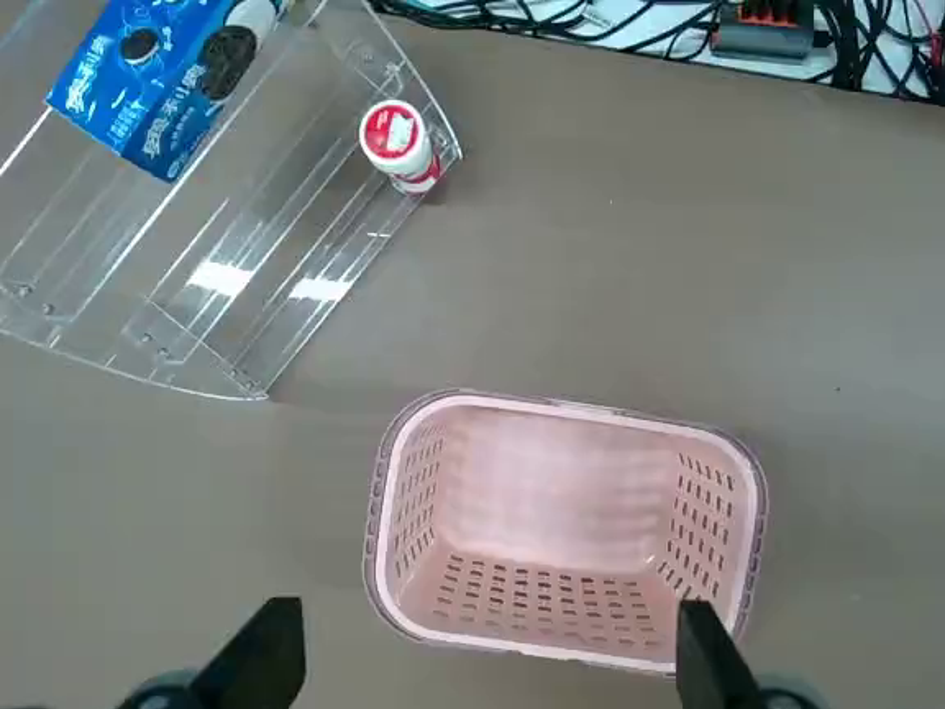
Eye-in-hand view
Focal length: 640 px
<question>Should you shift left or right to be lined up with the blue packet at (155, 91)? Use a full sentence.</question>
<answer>To bring the tool in line with the blue packet at (155, 91), nudge it left.</answer>
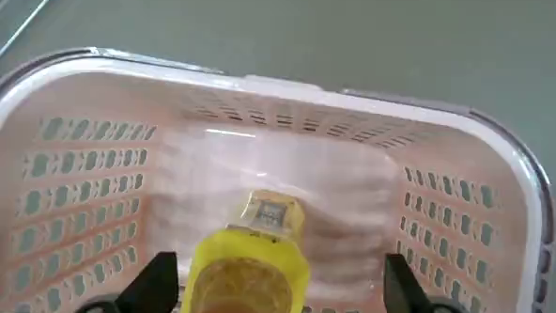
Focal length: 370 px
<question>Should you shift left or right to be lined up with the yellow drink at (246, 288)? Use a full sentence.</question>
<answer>To bring the tool in line with the yellow drink at (246, 288), nudge it left.</answer>
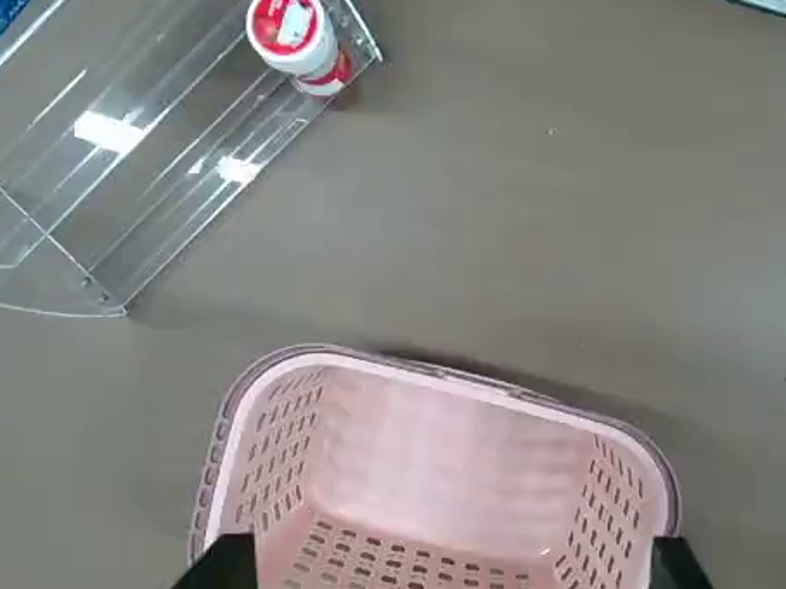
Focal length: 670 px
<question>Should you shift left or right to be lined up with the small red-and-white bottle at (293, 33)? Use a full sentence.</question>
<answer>To bring the tool in line with the small red-and-white bottle at (293, 33), nudge it left.</answer>
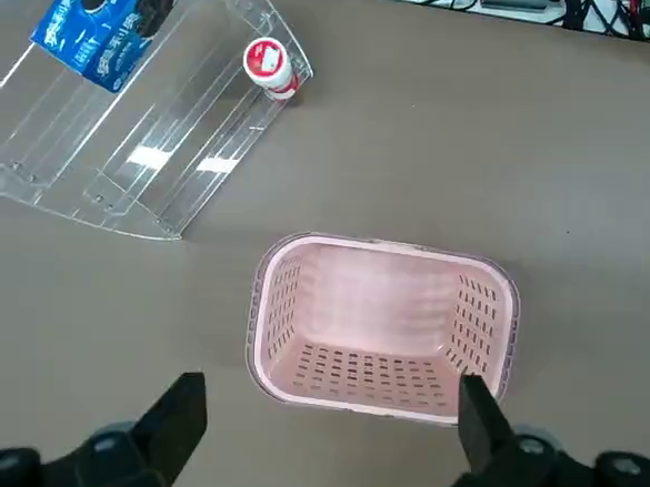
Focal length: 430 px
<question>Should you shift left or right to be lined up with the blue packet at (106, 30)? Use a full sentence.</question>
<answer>To bring the tool in line with the blue packet at (106, 30), nudge it left.</answer>
